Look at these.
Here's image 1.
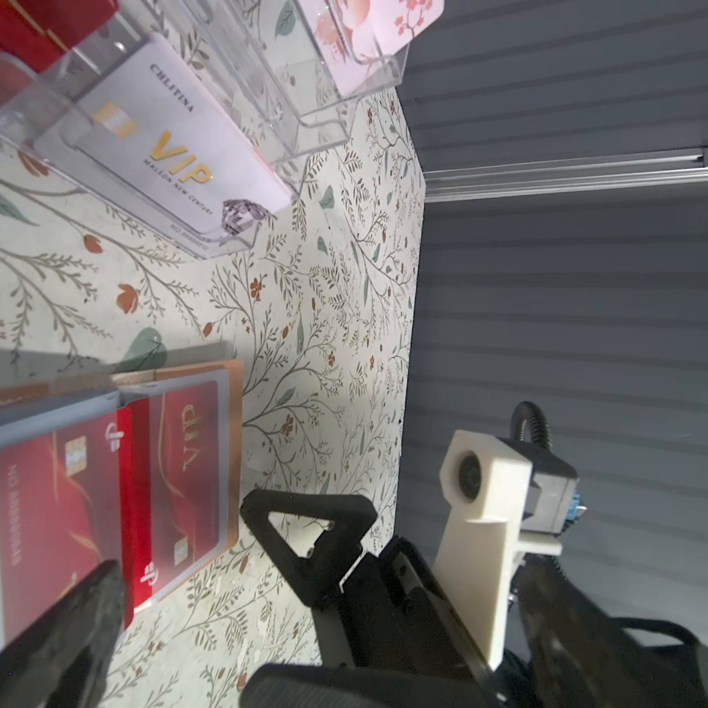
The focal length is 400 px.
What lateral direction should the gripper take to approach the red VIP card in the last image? Left
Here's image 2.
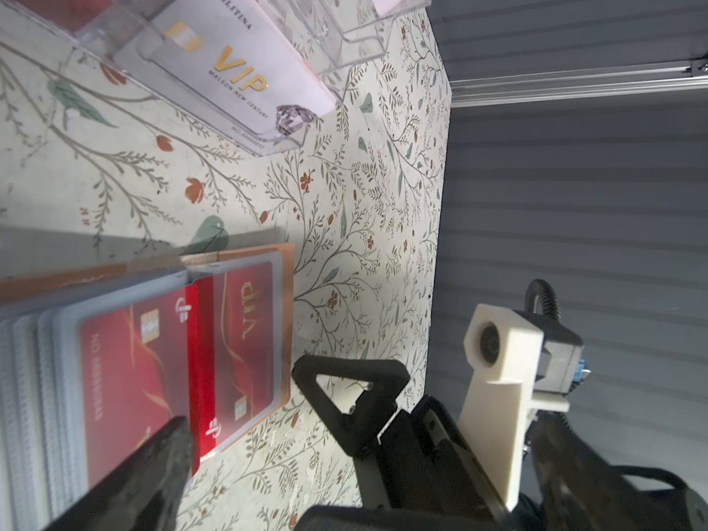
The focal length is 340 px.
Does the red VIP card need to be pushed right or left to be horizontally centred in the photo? Right
